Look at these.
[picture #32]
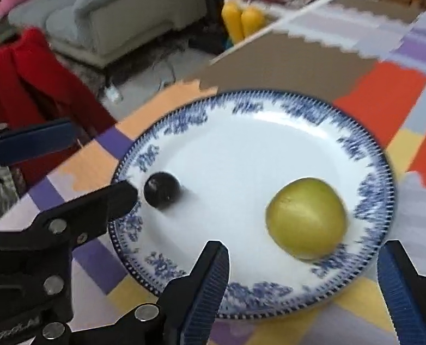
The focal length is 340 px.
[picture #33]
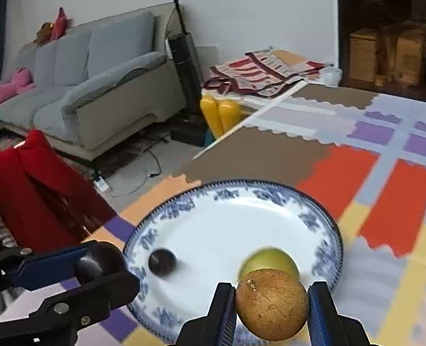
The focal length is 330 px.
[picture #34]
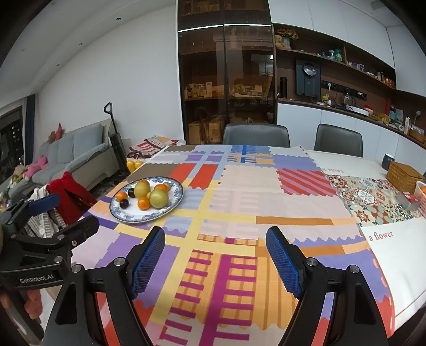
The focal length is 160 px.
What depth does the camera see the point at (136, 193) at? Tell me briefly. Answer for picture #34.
Approximately 0.409 meters.
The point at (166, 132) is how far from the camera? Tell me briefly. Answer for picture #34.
Close to 1.832 meters.
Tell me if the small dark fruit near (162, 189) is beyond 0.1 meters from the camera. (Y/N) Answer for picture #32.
Y
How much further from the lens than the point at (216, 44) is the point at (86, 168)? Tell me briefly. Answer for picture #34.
The point at (86, 168) is farther by 0.470 meters.
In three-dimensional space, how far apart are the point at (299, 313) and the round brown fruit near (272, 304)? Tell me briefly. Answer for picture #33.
About 0.010 meters.
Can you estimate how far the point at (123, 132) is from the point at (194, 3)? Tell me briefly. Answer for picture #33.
approx 0.924 meters
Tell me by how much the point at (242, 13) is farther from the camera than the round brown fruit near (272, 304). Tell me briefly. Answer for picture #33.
The point at (242, 13) is farther by 1.653 meters.
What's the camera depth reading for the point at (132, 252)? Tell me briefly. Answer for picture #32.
About 0.221 meters.
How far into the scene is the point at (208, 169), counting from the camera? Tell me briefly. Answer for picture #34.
Roughly 0.585 meters from the viewpoint.
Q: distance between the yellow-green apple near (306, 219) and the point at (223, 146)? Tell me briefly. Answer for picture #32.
My estimate is 0.130 meters.
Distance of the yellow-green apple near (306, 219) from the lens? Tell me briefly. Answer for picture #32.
Approximately 0.177 meters.
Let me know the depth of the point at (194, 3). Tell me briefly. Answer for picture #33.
The depth is 1.918 meters.
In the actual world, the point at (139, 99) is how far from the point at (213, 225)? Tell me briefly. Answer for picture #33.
Around 1.800 meters.
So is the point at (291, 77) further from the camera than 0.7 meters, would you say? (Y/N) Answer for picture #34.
Y
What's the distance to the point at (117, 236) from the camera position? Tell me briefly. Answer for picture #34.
0.313 meters from the camera.
